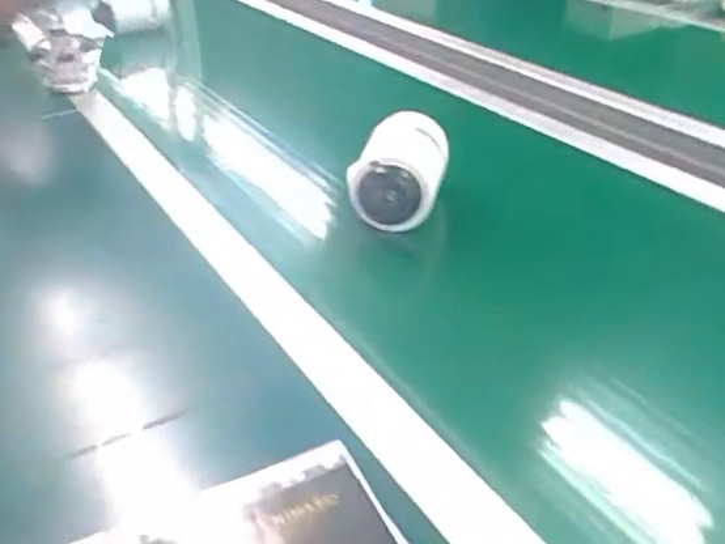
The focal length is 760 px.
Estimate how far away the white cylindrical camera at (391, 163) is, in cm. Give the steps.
Opposite edges: (397, 111), (397, 232)
Real span ≈ 11.2 cm
Span in pixels = 232 − 111 = 121 px
Depth = focal length × real span ÷ span in pixels = 760 × 11.2 ÷ 121 = 70.3 cm
